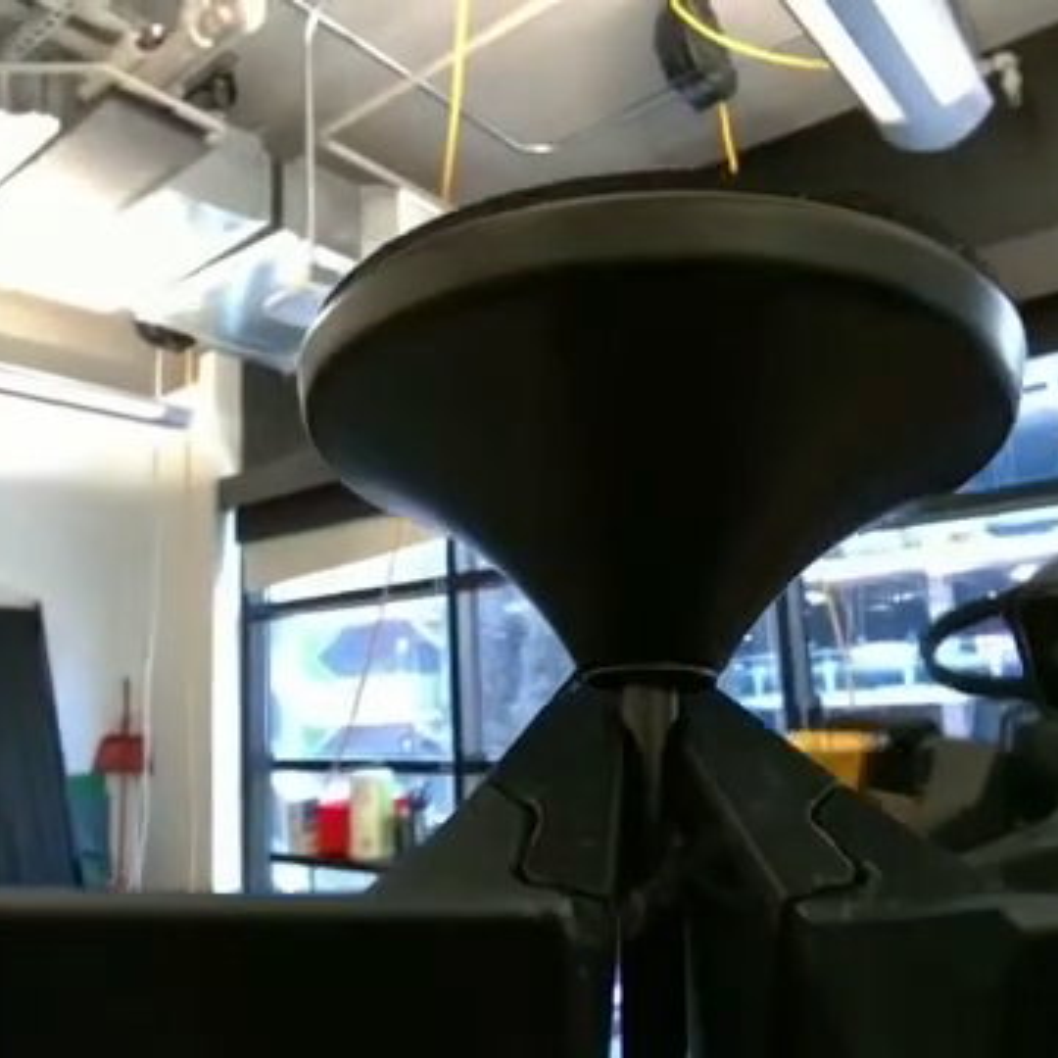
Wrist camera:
### How wide does the dark flared holder measure?
0.052 metres

### How far off is the dark flared holder from whoever took this picture?
0.089 metres

